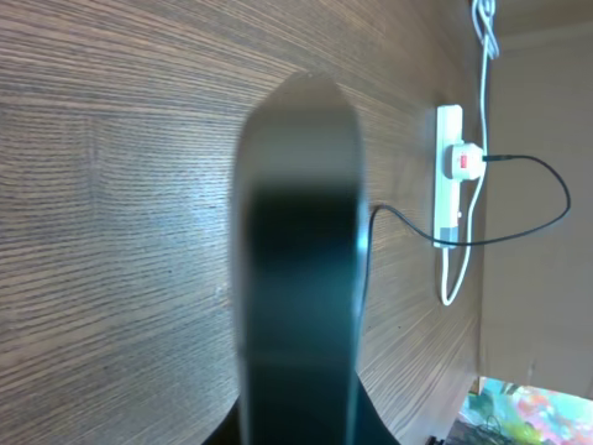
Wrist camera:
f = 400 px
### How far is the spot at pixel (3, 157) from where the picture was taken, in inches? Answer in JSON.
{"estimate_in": 6}

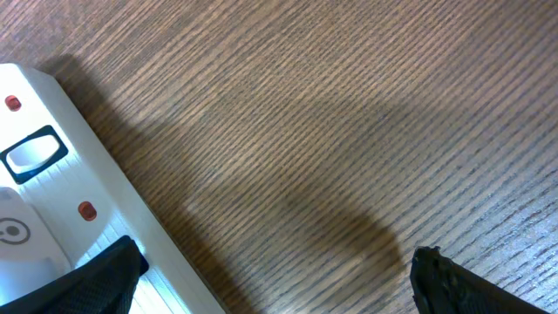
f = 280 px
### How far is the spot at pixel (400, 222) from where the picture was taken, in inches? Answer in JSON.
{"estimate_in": 4}

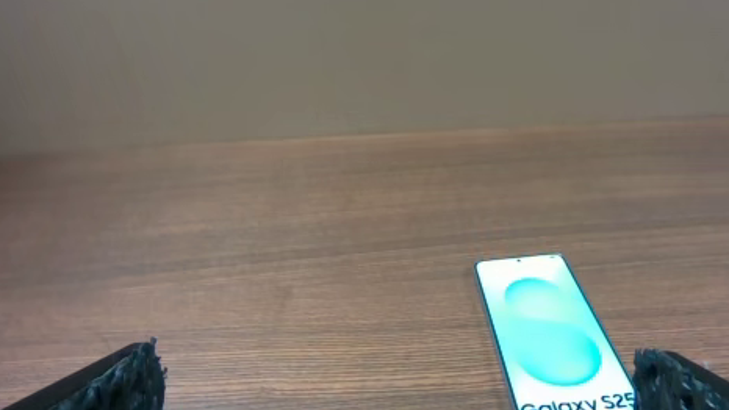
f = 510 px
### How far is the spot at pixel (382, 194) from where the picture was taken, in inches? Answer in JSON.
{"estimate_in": 20}

